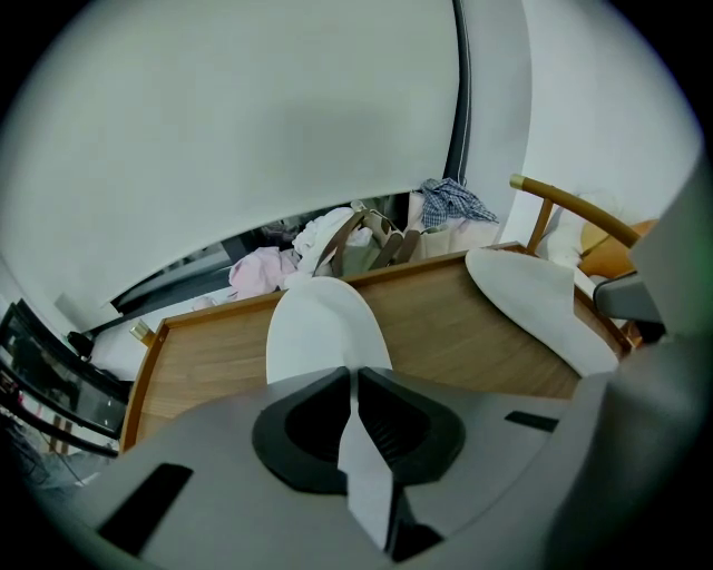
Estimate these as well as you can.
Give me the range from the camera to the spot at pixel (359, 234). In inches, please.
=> about 18.2 in
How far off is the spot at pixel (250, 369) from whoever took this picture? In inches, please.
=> about 5.4 in
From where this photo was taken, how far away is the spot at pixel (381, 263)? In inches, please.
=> about 16.0 in
